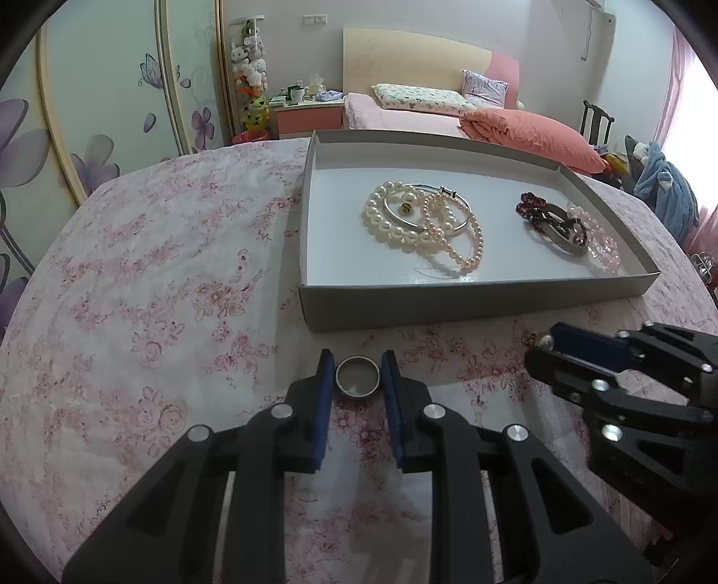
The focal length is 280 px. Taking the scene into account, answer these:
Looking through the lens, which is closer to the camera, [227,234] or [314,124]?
[227,234]

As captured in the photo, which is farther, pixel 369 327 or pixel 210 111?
pixel 210 111

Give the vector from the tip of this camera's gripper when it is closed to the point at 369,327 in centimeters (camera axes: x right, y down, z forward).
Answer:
(0.6, -1.7, 0.9)

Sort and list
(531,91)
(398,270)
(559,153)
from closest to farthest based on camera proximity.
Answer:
(398,270) < (559,153) < (531,91)

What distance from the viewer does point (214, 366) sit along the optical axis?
0.123m

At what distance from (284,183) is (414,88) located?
1.937 meters

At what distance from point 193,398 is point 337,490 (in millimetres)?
81

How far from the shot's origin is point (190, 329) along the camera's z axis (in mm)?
136

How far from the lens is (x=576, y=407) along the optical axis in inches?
4.35

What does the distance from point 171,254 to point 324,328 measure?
139mm

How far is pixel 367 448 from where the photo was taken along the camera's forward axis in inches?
4.10

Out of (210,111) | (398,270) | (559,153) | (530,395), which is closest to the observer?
(530,395)

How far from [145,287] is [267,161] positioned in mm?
191

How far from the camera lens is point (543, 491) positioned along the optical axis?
0.152 ft

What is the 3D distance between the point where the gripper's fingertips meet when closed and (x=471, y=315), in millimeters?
67

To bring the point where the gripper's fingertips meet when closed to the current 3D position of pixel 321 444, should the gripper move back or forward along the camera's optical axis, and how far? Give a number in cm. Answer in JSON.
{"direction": "back", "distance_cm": 5.9}

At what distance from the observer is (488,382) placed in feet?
0.406

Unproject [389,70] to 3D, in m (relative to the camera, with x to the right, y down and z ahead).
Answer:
(0.234, -1.633, 1.532)

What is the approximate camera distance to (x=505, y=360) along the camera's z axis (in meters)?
0.132

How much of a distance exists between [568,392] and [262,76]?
2157 mm

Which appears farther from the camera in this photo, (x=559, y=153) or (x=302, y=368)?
(x=559, y=153)

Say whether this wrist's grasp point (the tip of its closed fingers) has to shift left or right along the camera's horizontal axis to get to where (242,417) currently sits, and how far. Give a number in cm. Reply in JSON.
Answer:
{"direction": "left", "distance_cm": 5.3}

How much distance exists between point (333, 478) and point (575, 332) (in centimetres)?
14.3

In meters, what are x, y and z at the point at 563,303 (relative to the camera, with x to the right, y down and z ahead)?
(0.138, 0.007, 0.147)

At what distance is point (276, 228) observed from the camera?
192 millimetres

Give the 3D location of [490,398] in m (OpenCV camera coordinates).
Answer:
(0.066, 0.052, 0.119)

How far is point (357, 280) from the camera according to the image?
0.160 meters
